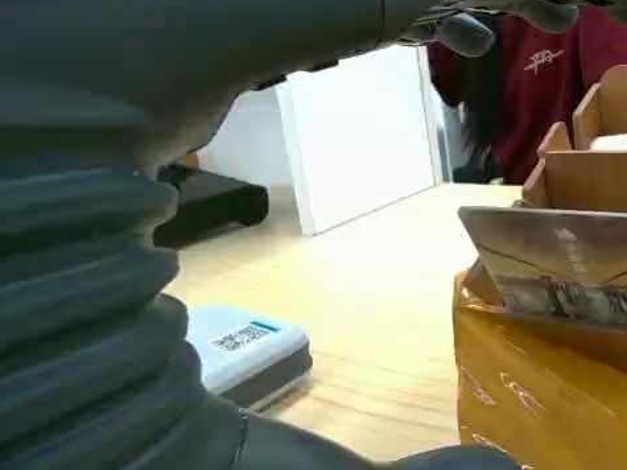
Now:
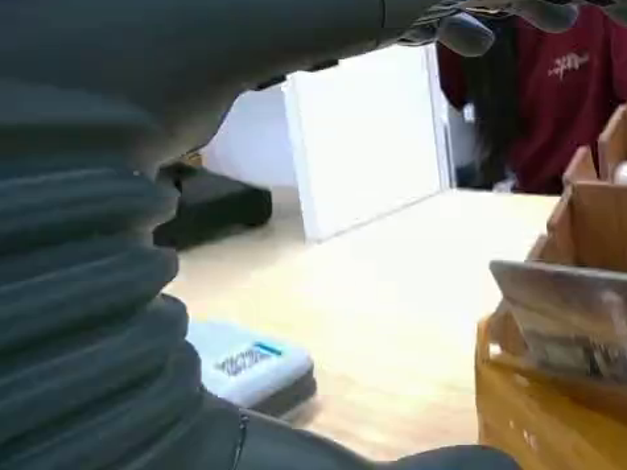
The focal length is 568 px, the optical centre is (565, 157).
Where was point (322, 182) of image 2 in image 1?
[317, 177]
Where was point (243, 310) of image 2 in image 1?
[241, 299]
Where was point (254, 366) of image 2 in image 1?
[252, 341]
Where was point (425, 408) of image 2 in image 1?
[417, 379]
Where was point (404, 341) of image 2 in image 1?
[397, 321]
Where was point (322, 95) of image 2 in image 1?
[317, 97]
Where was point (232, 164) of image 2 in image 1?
[230, 164]
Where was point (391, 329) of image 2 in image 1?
[384, 311]
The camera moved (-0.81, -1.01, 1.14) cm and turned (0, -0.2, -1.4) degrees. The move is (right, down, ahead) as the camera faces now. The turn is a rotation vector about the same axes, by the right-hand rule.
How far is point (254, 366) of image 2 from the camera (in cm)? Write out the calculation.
Same point in image 1: (252, 341)
Lens distortion: small
Corrected for the turn = (252, 341) rotated by (0, 0.2, 1.4) degrees = (250, 333)
Disparity in y = 333 - 366 = -33 px
Pixels from centre = 333 - 157 = 176 px
Depth = (focal length * move down - pixels from centre * move ahead) / disparity = (568 * (-1.01) - 176 * 1.14) / (-33) = (-573.68 - 200.64) / (-33) = -774.32 / (-33) = 23.5 cm
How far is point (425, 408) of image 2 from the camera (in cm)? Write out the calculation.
Same point in image 1: (417, 379)
Lens distortion: small
Corrected for the turn = (417, 379) rotated by (0, 0.2, 1.4) degrees = (414, 375)
Disparity in y = 375 - 408 = -33 px
Pixels from centre = 375 - 157 = 218 px
Depth = (focal length * move down - pixels from centre * move ahead) / disparity = (568 * (-1.01) - 218 * 1.14) / (-33) = (-573.68 - 248.52) / (-33) = -822.2 / (-33) = 24.9 cm
